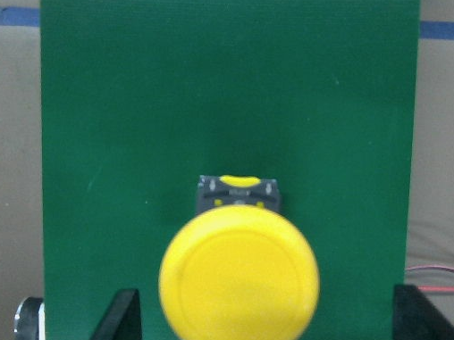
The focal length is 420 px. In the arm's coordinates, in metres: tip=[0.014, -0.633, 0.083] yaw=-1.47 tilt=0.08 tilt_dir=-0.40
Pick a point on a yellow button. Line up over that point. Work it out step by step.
Yellow button: at (238, 281)
Where the gripper would land: (263, 295)
Offset right in the image ≈ -0.010 m
Offset up in the image ≈ 0.017 m
Image right, in the arm's axes = (cos(yaw), sin(yaw)) = (cos(-1.47), sin(-1.47)) = (0.101, -0.995)
Image up, in the arm's axes = (-sin(yaw), cos(yaw)) = (0.995, 0.101)
Move = offset right × image right + offset up × image up = -0.010 × (0.101, -0.995) + 0.017 × (0.995, 0.101) = (0.016, 0.012) m
New position = tip + move = (0.014, -0.633) + (0.016, 0.012) = (0.030, -0.621) m
Length of the move = √(0.016² + 0.012²) = 0.02000 m
Lined up before moving (within 0.02 m)? 0.02000 ≥ 0.02, so no
